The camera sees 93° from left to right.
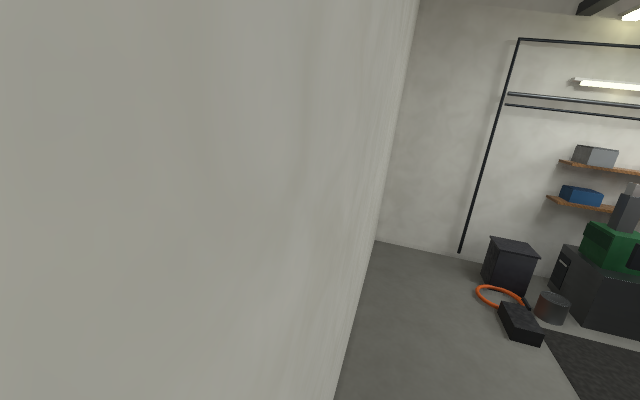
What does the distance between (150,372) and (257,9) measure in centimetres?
28.0

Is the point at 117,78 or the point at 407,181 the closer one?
the point at 117,78

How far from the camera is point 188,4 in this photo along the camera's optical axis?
175 mm

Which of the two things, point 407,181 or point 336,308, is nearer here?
point 336,308

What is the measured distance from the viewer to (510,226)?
4914 mm

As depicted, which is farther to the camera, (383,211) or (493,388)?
(383,211)

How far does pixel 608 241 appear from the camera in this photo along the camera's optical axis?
374.2 centimetres

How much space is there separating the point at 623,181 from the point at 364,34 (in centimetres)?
558.5

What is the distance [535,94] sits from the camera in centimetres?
425.1

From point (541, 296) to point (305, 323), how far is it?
4335 mm

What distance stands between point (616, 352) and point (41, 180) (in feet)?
16.475

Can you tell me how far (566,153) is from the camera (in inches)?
175.54

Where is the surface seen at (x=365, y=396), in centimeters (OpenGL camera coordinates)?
(37.3, -161.2, -250.5)

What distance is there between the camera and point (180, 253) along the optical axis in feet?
0.694

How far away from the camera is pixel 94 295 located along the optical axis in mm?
152

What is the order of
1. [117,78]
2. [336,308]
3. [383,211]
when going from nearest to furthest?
[117,78], [336,308], [383,211]

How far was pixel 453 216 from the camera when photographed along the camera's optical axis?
510.9cm

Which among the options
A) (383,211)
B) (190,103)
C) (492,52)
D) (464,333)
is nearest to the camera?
(190,103)

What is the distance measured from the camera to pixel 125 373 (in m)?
0.183

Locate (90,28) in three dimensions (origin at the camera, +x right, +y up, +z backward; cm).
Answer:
(-9.5, 7.1, -12.6)

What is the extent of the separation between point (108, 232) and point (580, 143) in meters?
5.775

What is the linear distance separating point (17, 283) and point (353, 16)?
62.1cm

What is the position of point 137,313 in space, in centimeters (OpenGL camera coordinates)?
(-10.9, -6.8, -18.3)
